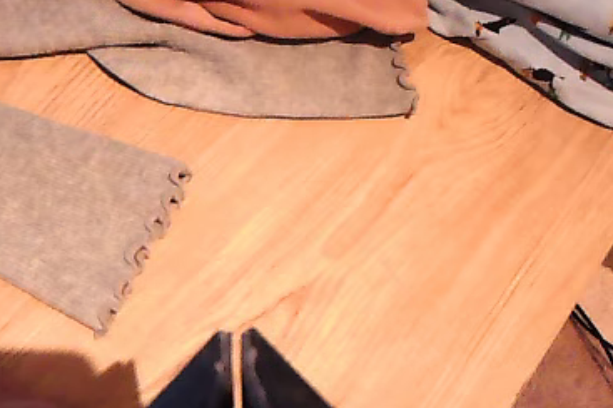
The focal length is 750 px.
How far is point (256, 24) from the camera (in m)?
0.383
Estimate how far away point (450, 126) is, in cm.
39.2
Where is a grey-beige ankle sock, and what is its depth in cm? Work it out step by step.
Pixel: (216, 64)
Edge pixels: (166, 103), (179, 27)
Apparent size = sqrt((179 - 166)**2 + (103 - 27)**2) = 77 px
True size ~ 4.0 cm
Distance from the camera = focal length * true size / apparent size = 750 * 4.0 / 77 = 39.0 cm
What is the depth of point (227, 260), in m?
0.338
